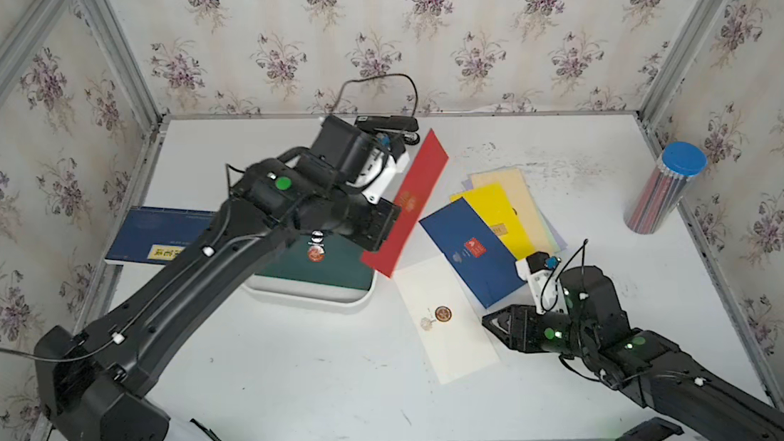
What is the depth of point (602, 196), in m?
1.100
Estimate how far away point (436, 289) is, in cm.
95.2
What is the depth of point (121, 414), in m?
0.397
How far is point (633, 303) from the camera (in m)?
0.943
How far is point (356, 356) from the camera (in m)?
0.874
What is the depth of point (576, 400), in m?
0.832
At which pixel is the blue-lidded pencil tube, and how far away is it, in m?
(653, 199), 0.953 m
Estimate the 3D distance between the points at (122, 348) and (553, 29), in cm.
100.4
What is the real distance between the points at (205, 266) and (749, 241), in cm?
97.1
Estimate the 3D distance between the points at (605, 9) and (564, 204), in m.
0.414
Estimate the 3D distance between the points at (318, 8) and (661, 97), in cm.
81.2
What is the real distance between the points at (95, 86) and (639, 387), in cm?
106.8
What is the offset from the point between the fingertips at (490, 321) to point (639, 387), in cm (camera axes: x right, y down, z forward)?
12.3, 0.3, -24.5
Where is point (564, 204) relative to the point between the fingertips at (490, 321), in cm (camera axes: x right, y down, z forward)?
19.9, -17.4, 22.9
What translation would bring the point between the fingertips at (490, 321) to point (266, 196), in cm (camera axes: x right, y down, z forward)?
-28.9, -22.5, -34.7
